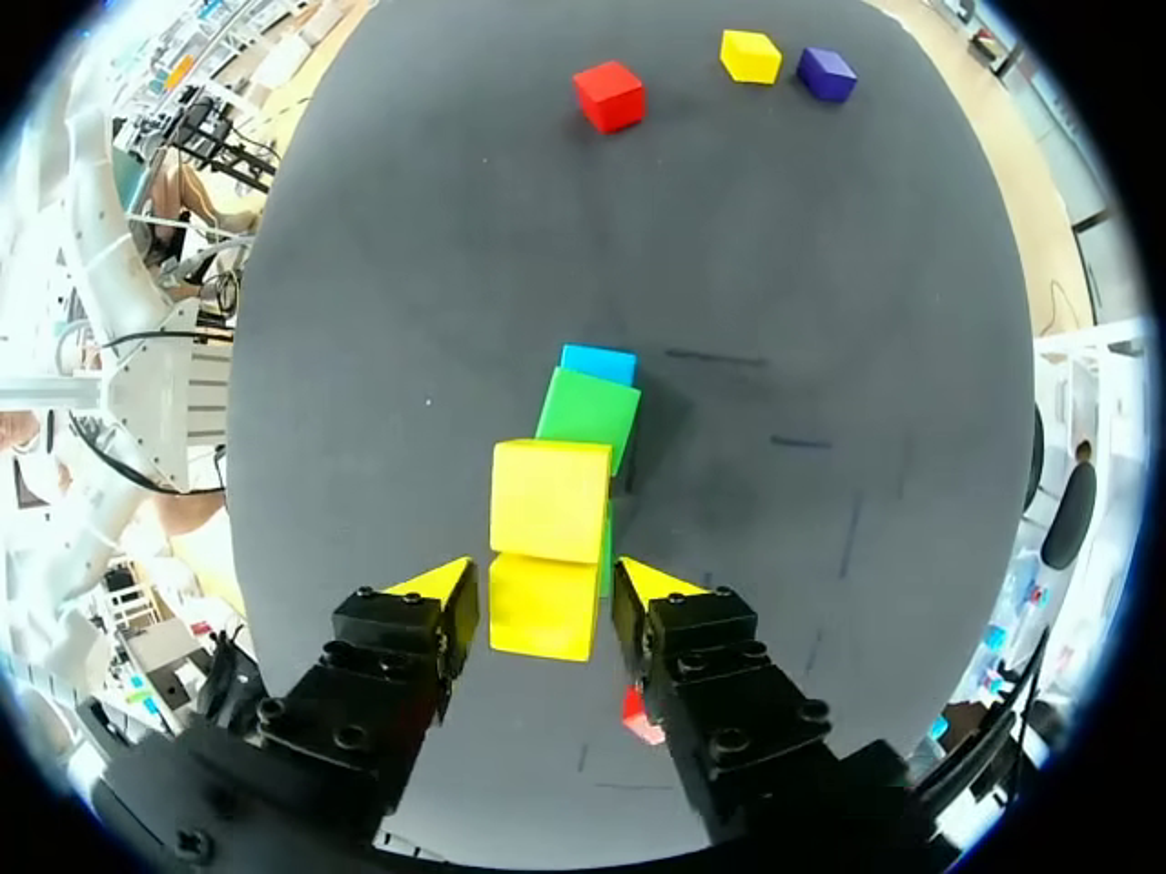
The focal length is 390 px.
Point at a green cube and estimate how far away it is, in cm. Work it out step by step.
Location: (585, 408)
Edge pixels: (544, 407), (630, 433)
Apparent size = √((630 − 544)² + (433 − 407)²) = 90 px
Physical size ≈ 2.9 cm
Distance from the camera = focal length × physical size ÷ apparent size = 390 × 2.9 ÷ 90 = 12.6 cm
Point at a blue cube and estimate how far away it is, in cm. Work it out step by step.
Location: (609, 365)
Edge pixels: (562, 358), (634, 370)
Apparent size = √((634 − 562)² + (370 − 358)²) = 73 px
Physical size ≈ 2.9 cm
Distance from the camera = focal length × physical size ÷ apparent size = 390 × 2.9 ÷ 73 = 15.5 cm
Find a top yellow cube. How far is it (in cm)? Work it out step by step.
Location: (549, 490)
Edge pixels: (543, 557), (554, 441)
Apparent size = √((554 − 543)² + (557 − 441)²) = 117 px
Physical size ≈ 3.1 cm
Distance from the camera = focal length × physical size ÷ apparent size = 390 × 3.1 ÷ 117 = 10.3 cm
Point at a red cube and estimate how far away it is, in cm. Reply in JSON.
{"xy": [625, 104], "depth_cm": 15.4}
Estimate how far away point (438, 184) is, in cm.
19.7
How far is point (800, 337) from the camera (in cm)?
16.2
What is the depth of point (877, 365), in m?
0.152
